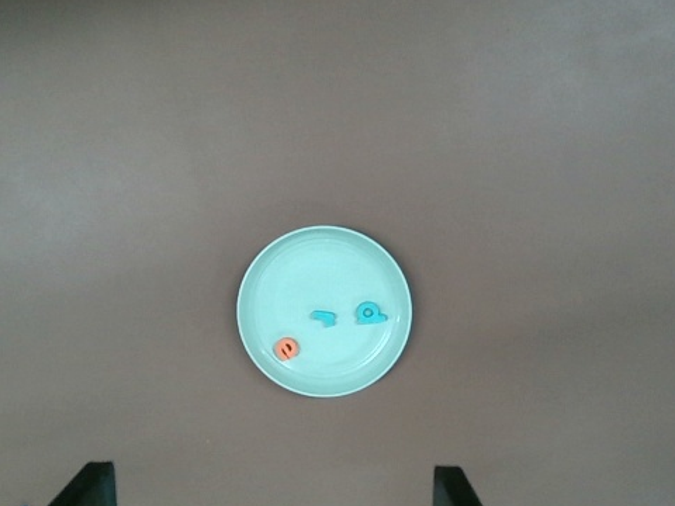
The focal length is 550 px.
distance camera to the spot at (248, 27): 24 in
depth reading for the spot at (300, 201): 25 in
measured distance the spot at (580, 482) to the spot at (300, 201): 19 in
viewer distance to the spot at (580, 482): 26 in
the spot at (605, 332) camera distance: 25 in
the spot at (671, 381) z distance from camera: 26 in
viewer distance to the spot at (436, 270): 25 in
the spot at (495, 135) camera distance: 24 in
